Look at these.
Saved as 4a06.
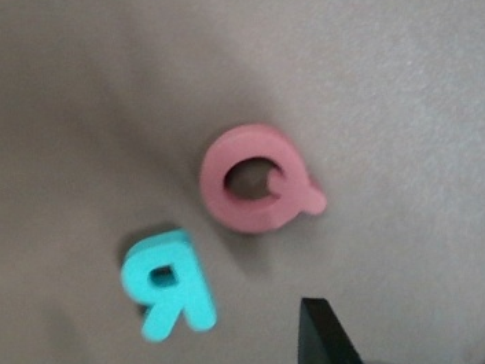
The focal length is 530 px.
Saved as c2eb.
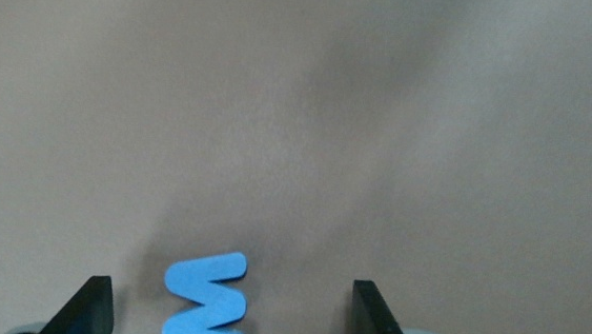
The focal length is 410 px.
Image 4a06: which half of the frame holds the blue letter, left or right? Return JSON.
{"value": "left"}
